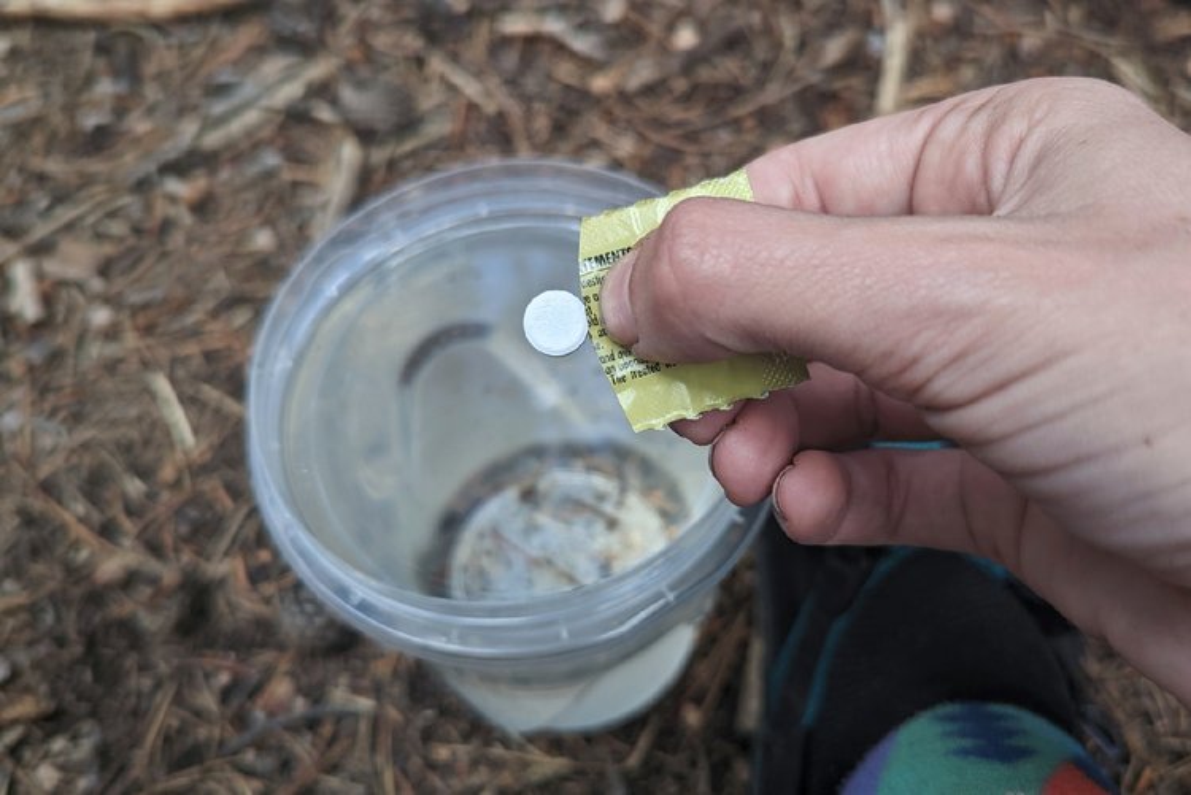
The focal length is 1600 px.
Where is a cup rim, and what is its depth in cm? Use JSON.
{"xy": [423, 610], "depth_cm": 31.3}
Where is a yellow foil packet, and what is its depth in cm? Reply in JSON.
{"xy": [669, 380], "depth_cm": 27.6}
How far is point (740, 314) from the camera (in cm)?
25.4
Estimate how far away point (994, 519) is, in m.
0.318
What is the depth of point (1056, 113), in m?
0.272
